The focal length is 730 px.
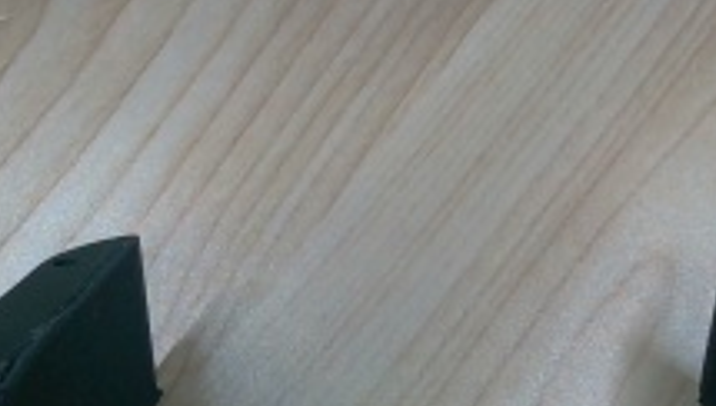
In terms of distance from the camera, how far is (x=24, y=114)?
0.418ft

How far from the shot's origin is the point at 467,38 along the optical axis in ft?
0.444

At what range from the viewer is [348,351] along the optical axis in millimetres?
104

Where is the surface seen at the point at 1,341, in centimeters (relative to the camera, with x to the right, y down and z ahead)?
(-3.3, 1.3, 6.7)

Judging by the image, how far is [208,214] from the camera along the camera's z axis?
117 millimetres

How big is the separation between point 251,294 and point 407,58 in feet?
0.173

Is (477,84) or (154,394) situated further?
(477,84)

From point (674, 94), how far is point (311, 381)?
8.1cm

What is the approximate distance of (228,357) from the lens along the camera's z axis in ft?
0.342

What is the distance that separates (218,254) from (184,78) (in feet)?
0.119

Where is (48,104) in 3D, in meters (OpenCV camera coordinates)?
(-0.054, -0.017, 0.129)

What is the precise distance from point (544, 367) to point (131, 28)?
9.5 centimetres

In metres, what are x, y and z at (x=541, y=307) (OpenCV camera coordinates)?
(0.028, 0.016, 0.108)

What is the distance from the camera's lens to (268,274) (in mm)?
111

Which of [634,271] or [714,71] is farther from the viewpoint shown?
[714,71]

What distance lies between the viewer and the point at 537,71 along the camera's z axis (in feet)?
0.431

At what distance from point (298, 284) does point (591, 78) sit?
0.065 metres

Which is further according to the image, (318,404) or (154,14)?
(154,14)

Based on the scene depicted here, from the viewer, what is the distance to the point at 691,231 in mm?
114

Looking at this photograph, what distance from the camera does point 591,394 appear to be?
101 mm
